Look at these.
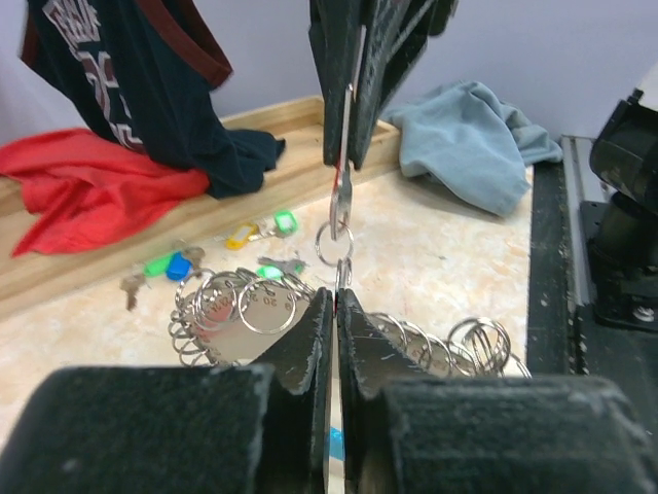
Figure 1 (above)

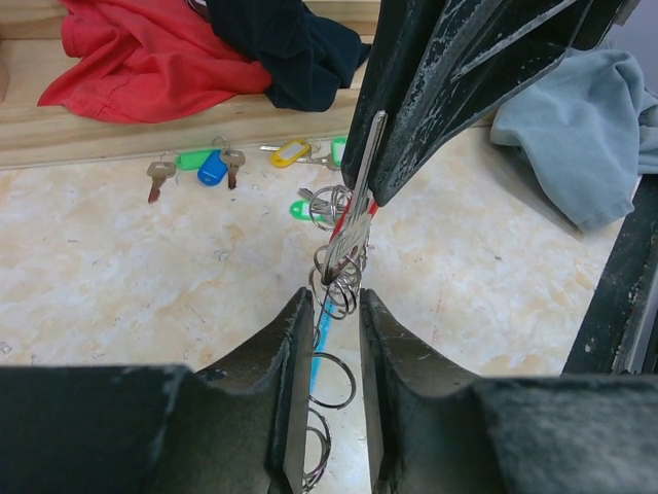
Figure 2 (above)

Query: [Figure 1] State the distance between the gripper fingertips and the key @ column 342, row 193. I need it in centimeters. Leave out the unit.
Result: 3.9
